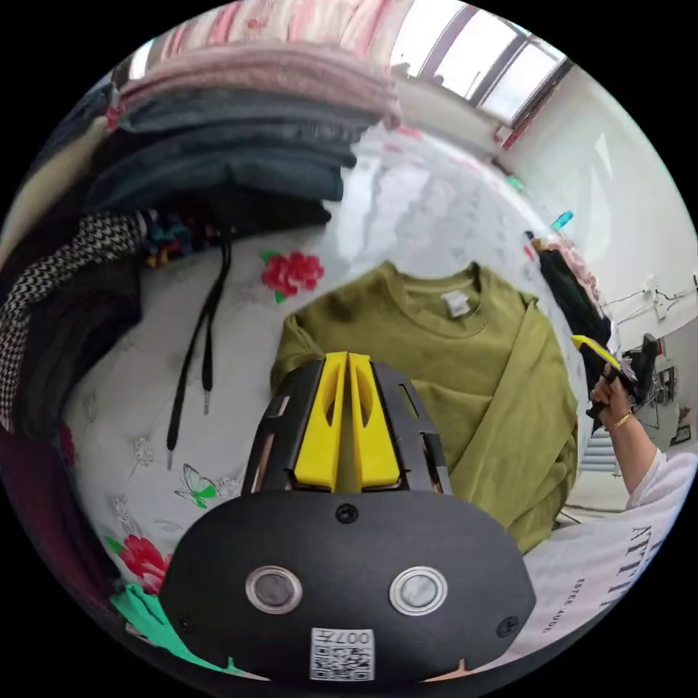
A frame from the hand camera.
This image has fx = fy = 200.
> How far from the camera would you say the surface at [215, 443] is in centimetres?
18.5 centimetres
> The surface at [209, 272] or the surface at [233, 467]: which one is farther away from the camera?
the surface at [209, 272]
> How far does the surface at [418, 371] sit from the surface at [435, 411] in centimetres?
5.8 centimetres
